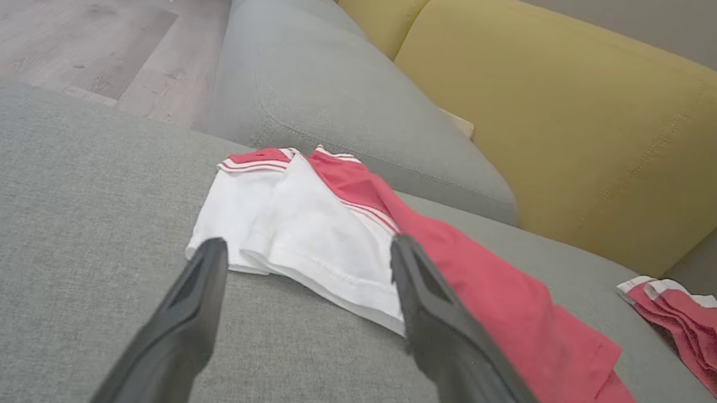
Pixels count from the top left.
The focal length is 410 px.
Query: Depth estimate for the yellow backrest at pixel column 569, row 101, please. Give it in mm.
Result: Around 872 mm.
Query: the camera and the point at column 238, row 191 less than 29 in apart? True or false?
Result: True.
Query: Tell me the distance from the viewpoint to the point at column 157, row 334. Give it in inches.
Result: Around 2.8 in.
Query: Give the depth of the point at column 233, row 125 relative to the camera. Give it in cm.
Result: Around 65.7 cm.
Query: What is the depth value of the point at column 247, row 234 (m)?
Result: Around 0.257 m.
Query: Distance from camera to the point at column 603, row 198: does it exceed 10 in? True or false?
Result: True.
